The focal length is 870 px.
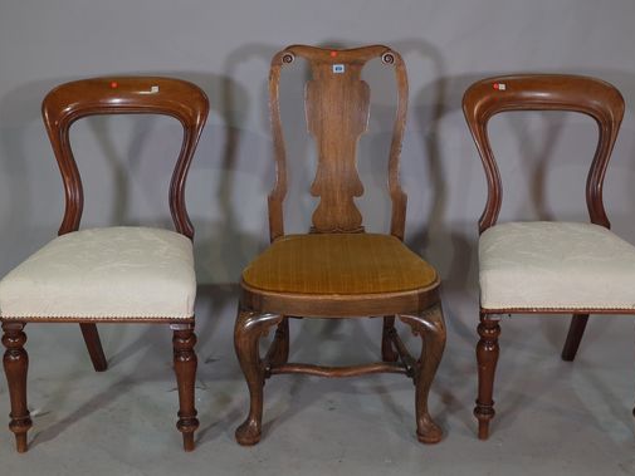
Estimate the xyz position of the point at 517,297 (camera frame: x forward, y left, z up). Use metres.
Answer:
(2.42, -0.56, -0.16)

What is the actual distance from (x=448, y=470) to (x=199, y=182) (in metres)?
1.45

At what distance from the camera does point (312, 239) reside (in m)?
2.74

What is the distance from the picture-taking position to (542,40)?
10.2 feet

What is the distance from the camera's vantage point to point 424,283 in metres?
2.38

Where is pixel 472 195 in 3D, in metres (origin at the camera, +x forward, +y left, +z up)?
(3.28, -0.58, 0.16)

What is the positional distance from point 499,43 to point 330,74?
0.71 meters

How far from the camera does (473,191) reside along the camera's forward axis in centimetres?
327

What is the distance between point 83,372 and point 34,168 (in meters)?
0.79

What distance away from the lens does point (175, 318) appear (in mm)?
2378

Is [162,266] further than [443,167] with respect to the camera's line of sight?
No

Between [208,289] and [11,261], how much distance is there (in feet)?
2.48

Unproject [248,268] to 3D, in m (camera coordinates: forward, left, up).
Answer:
(2.50, 0.20, -0.09)

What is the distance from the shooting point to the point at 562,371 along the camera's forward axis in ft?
9.93

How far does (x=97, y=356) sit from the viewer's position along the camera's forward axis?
299 centimetres

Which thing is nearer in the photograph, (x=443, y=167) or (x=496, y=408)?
(x=496, y=408)

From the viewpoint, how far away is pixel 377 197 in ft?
10.7

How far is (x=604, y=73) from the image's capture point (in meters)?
3.15

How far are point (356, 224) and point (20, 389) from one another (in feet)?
3.76

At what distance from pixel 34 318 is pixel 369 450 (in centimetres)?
101

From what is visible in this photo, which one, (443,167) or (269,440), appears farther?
(443,167)
